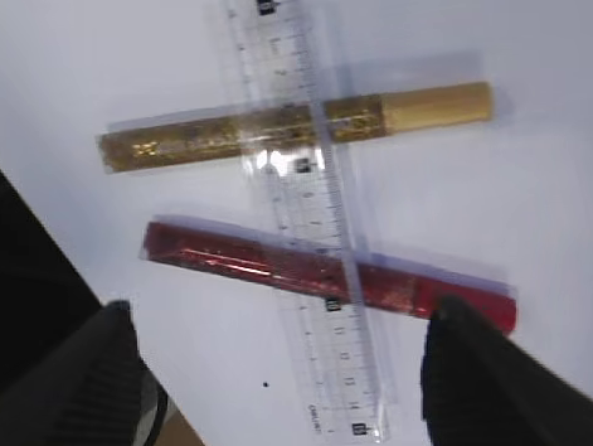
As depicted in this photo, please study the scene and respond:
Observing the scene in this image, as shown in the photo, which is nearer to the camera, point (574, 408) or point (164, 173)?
point (574, 408)

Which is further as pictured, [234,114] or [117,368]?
[234,114]

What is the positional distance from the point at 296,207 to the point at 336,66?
4.9 centimetres

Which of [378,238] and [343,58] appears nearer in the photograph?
[343,58]

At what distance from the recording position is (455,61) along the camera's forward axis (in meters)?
0.191

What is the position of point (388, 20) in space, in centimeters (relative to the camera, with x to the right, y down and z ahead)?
(2.8, -6.3, 18.9)

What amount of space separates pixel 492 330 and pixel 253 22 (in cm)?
11.8

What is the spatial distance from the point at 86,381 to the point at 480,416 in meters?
0.058

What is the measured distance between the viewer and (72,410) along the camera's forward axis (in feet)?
0.285

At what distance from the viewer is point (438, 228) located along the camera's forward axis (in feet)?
0.695

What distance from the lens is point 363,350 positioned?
0.730 feet

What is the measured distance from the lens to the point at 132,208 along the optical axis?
227 millimetres

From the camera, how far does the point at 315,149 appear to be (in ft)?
0.639

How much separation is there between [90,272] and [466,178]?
14.5cm

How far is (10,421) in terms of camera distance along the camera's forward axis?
79mm

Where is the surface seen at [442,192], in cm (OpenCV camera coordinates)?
(4.9, -1.0, 20.7)

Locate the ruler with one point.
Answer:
(305, 211)

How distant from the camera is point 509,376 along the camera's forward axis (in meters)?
0.090
